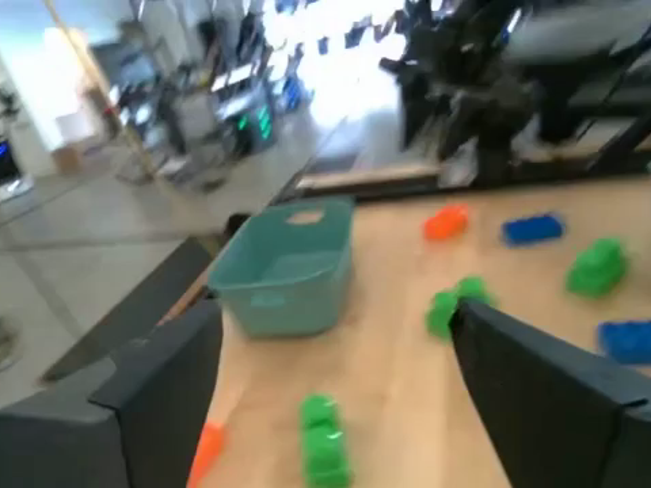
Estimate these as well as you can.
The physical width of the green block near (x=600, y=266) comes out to 6.6cm.
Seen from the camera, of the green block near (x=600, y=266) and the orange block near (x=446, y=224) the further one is the orange block.
